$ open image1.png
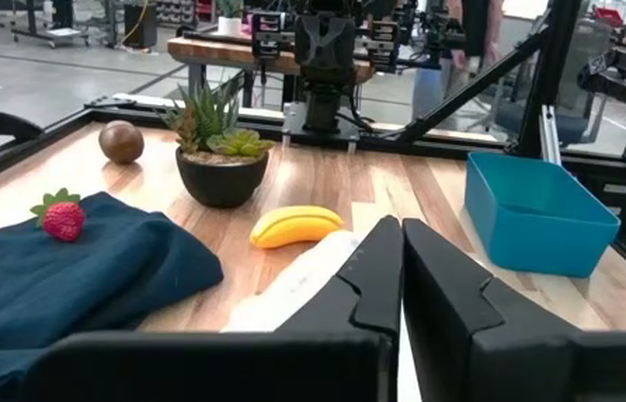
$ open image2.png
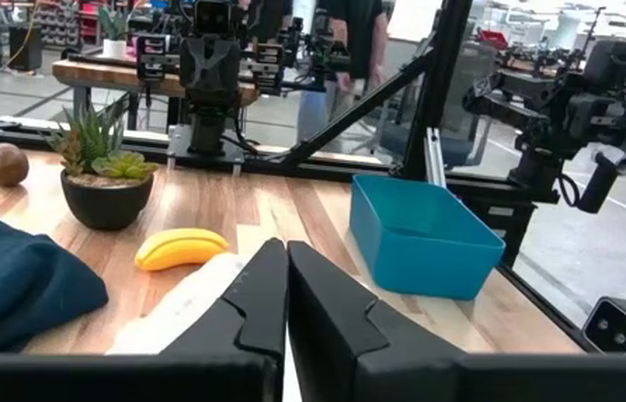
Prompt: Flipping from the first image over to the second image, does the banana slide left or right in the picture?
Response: left

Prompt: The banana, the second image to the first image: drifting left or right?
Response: right

